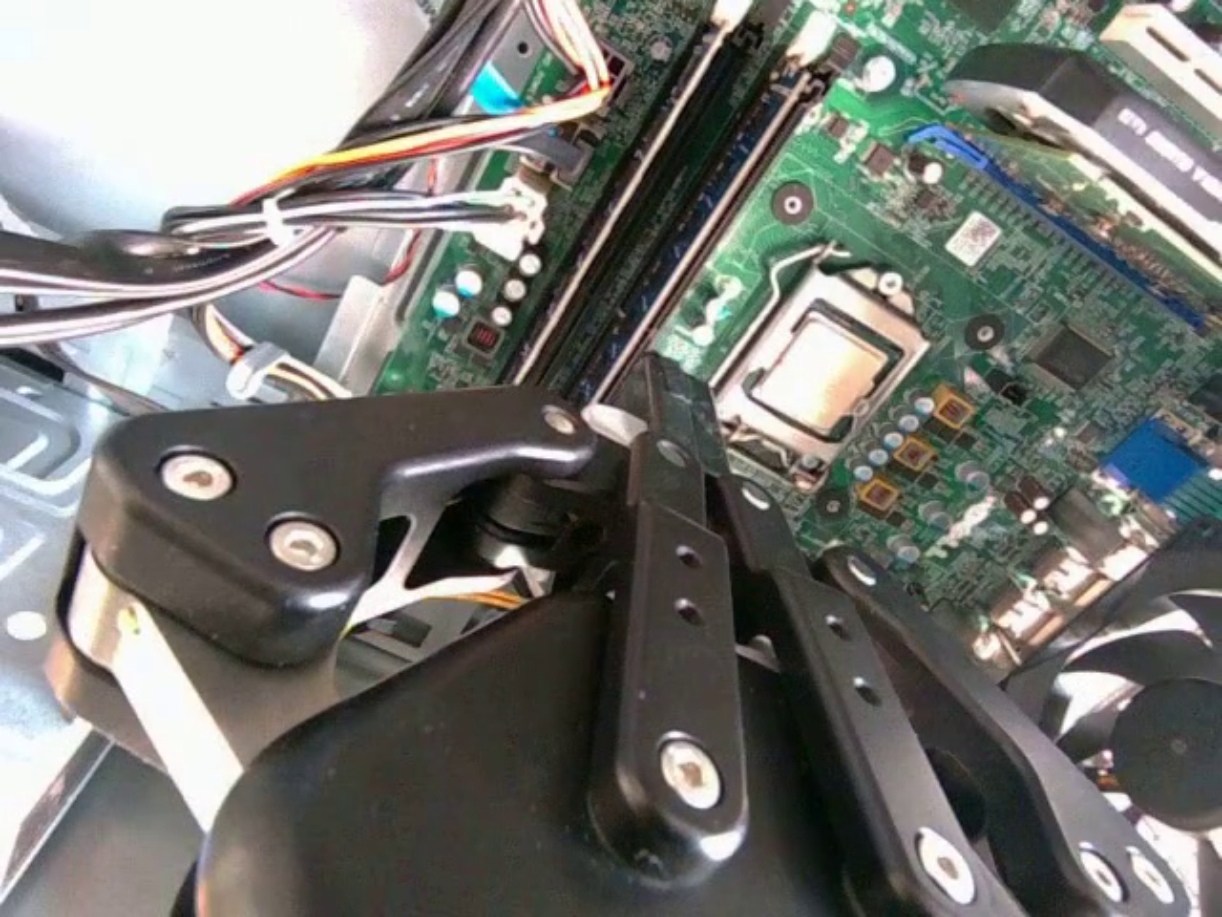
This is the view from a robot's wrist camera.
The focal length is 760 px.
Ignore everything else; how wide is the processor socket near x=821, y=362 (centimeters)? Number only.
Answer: 5.9
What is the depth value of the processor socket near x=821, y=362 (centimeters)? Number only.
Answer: 23.3
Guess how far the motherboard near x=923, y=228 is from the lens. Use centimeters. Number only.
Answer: 21.9
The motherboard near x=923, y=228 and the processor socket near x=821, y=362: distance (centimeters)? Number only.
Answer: 4.8
